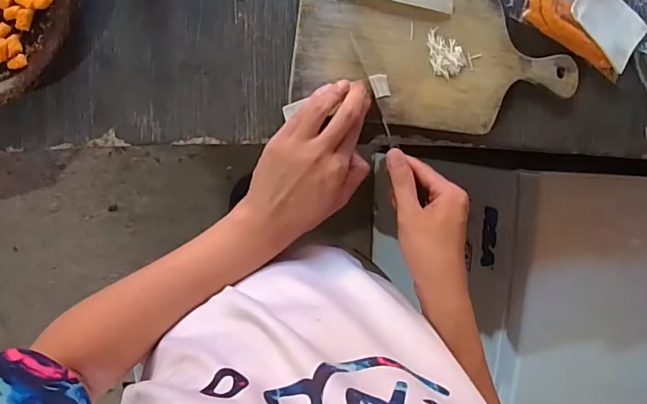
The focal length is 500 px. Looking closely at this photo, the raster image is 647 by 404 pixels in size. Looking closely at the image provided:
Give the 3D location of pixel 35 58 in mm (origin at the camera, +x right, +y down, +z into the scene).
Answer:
(-275, -138, 402)

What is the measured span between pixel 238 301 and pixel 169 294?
2.52 inches

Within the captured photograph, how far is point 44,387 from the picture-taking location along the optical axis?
11.60 inches

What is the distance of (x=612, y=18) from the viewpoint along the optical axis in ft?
1.643

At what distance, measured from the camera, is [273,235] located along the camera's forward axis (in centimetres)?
44.1

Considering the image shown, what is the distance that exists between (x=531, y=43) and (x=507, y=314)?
405mm

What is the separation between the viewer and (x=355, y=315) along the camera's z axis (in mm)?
388

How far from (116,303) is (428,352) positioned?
262mm

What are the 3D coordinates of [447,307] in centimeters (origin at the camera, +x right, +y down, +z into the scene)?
(10.4, 8.9, 40.1)

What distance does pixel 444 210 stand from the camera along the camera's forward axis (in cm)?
41.8

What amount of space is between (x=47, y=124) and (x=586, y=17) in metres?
0.597

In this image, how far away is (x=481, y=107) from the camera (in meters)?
0.487

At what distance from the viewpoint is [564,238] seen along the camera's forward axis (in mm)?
647

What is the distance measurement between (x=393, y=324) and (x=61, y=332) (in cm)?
28.3

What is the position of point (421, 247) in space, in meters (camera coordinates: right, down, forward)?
(0.083, 0.039, 0.415)

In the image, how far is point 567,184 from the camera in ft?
2.066

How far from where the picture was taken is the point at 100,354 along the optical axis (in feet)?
1.221
